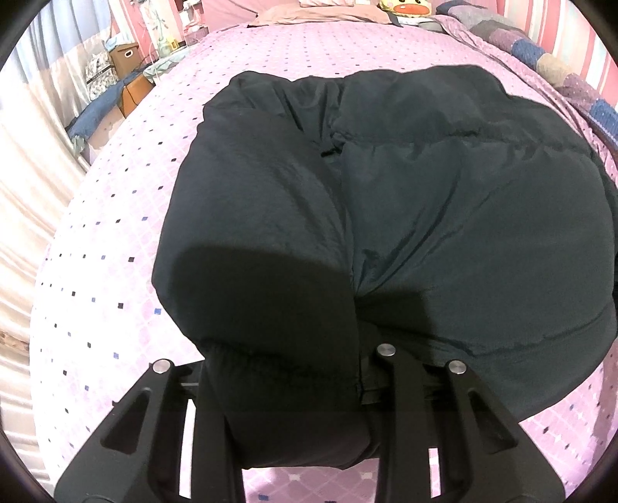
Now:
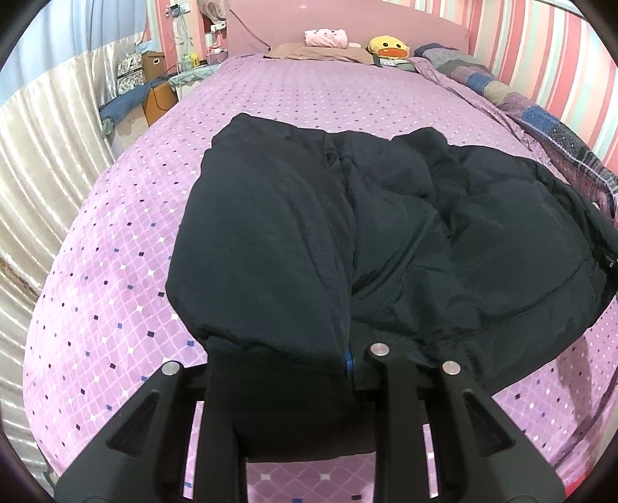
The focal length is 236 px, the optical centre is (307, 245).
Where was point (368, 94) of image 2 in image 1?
[393, 62]
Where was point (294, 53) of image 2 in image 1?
[287, 17]
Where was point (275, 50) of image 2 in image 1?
[263, 16]
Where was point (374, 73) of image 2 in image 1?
[394, 32]
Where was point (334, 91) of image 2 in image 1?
[342, 59]
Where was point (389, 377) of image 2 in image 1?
on the gripper
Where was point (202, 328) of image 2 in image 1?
on the gripper
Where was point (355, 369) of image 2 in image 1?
on the gripper
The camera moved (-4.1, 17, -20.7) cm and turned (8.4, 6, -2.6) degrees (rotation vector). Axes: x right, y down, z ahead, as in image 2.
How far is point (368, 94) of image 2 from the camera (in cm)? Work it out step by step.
Same point in image 1: (393, 62)
Lens distortion: too large to triangulate
Estimated depth ≈ 65.3 cm
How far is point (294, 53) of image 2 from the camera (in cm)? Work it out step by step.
Same point in image 1: (287, 17)
Lens distortion: too large to triangulate
Estimated depth ≈ 108.2 cm
